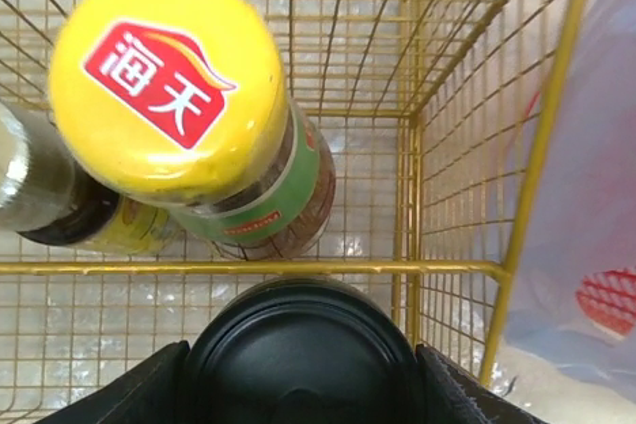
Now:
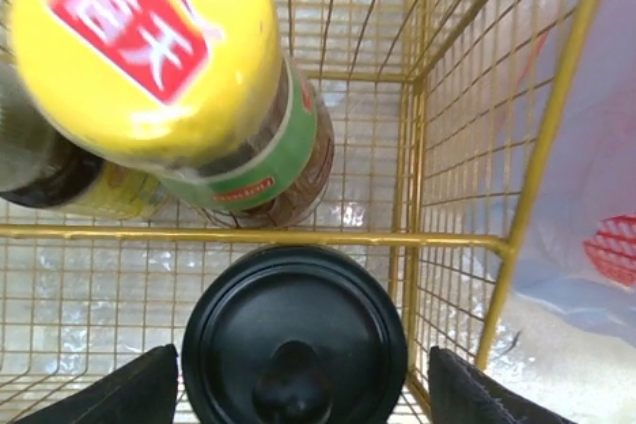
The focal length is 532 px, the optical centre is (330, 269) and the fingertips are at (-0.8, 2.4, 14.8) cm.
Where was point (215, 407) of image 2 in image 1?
out of view
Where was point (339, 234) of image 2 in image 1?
[342, 263]
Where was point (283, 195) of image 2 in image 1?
[288, 227]
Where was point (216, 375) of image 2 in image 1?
out of view
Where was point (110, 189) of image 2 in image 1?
[124, 226]
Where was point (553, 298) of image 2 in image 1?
[546, 351]
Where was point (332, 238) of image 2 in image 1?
[336, 267]
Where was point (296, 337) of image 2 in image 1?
[303, 385]
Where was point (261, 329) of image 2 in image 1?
[265, 374]
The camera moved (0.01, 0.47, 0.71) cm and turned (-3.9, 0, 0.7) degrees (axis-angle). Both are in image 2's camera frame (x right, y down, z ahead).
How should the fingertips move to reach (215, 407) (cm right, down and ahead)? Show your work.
In image 1: out of view, so can't triangulate
Estimated depth ~ 14.7 cm
Right of the camera = (x - centre x) * depth / focal length = (215 - 330) * 14.7 / 532 = -3.2 cm
Down from the camera = (y - centre y) * depth / focal length = (407 - 269) * 14.7 / 532 = 3.8 cm
From the fingertips = (right, down, depth) - fingertips = (-3.2, 3.8, 14.7) - (-0.8, 2.4, 14.8) = (-2.4, 1.4, -0.1) cm
Would the fingertips close on that exact spot? maybe
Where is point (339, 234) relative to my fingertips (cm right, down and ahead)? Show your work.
In image 1: (342, 263)
Lens distortion: small
Corrected for the turn = (342, 263) rotated by (3.9, 0, -0.7) degrees = (342, 227)
Disparity in y = 227 - 234 = -7 px, too small to triangulate
Estimated depth ~ 14.5 cm
Right of the camera = (x - centre x) * depth / focal length = (339 - 330) * 14.5 / 532 = 0.2 cm
Down from the camera = (y - centre y) * depth / focal length = (234 - 269) * 14.5 / 532 = -1.0 cm
From the fingertips = (right, down, depth) - fingertips = (0.2, -1.0, 14.5) - (-0.8, 2.4, 14.8) = (1.0, -3.4, -0.3) cm
Would the fingertips close on that exact spot? no
